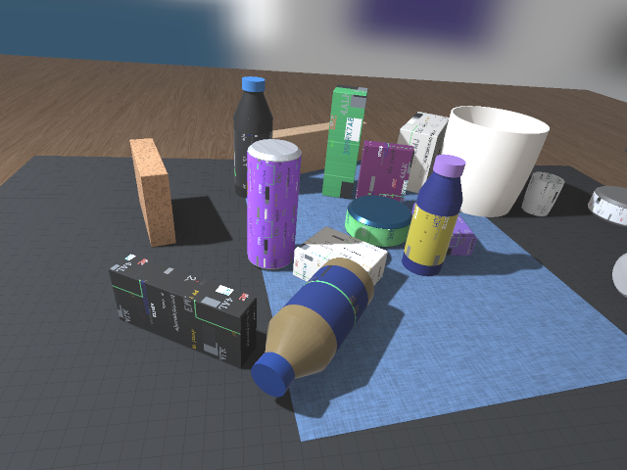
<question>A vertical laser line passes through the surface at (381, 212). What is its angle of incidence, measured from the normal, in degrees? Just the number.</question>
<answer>0</answer>
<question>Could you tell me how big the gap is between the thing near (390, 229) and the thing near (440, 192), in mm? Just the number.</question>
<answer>16</answer>
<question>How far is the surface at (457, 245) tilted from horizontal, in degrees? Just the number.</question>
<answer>90</answer>
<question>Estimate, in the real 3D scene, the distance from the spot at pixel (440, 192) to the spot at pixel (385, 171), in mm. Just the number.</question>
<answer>144</answer>
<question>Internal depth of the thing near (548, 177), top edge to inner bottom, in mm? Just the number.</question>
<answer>54</answer>
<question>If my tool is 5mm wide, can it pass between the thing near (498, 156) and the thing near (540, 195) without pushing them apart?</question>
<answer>yes</answer>
